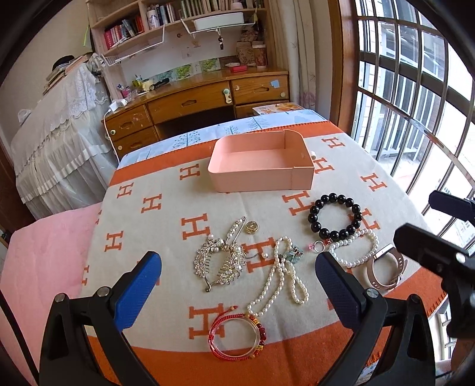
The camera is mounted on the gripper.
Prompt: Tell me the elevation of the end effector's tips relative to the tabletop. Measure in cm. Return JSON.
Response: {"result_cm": 10.9}

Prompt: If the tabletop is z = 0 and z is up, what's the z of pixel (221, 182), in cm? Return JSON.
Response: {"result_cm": 2.4}

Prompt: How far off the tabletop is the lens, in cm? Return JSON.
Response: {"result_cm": 22.9}

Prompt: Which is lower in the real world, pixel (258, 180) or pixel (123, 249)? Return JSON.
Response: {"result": "pixel (123, 249)"}

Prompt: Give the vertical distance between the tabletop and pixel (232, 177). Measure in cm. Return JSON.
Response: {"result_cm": 3.5}

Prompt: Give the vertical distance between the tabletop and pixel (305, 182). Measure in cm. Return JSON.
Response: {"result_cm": 1.6}

